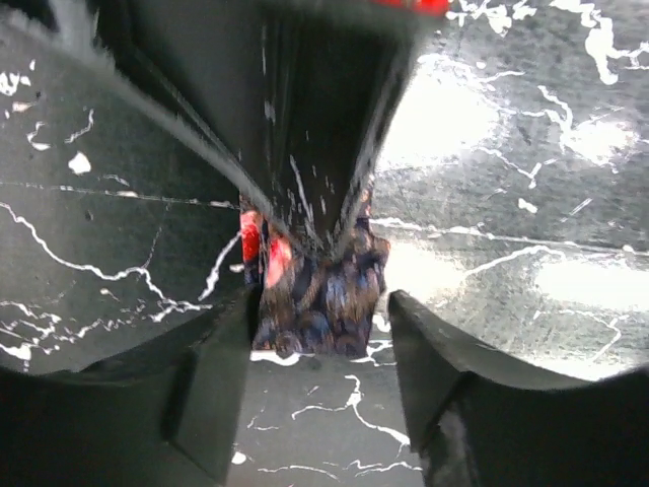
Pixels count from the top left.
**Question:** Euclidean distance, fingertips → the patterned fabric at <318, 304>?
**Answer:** 2.5 cm

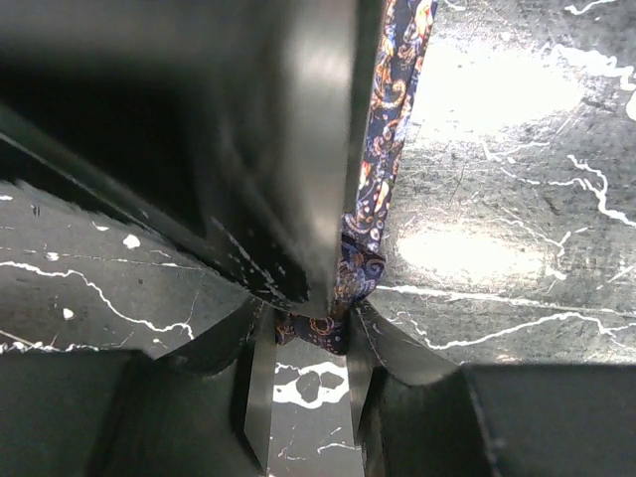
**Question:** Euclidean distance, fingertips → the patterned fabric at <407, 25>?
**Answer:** 9.4 cm

